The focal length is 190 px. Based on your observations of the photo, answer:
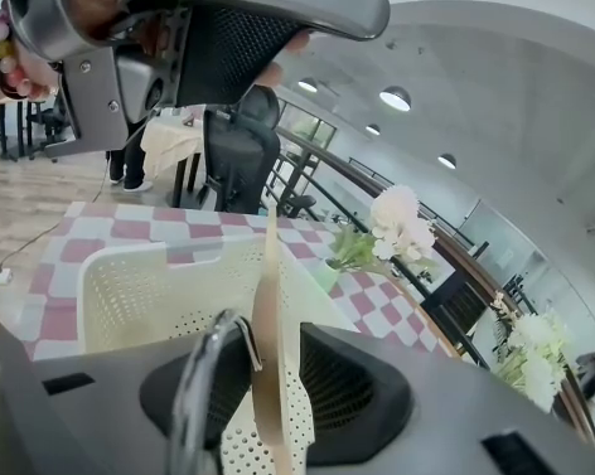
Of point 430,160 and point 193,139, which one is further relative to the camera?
point 430,160

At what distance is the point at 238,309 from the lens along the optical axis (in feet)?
1.114

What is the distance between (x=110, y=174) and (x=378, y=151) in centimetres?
768.0

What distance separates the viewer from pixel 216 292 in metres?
0.297

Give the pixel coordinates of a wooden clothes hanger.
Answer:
(270,274)

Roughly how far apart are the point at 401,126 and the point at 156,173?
654.5 cm

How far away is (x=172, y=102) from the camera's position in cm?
9.9

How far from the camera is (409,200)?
0.275 metres

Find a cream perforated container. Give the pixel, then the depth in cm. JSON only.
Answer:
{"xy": [145, 289], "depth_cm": 19.8}

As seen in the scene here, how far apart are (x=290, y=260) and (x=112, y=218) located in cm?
43.1

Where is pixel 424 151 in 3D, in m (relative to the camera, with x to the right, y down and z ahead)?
(4.082, -2.649, 5.293)

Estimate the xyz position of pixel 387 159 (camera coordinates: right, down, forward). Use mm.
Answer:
(3337, -2801, 6460)

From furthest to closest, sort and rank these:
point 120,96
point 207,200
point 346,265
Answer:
point 207,200 → point 346,265 → point 120,96

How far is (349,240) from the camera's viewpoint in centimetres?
31.3

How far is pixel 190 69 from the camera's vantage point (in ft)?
0.267

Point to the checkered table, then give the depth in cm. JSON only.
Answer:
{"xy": [114, 231], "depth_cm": 31.2}

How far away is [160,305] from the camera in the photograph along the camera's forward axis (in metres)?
0.231

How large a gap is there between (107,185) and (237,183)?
1.872 meters

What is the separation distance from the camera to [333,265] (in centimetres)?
35.9

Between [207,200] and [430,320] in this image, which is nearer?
[430,320]
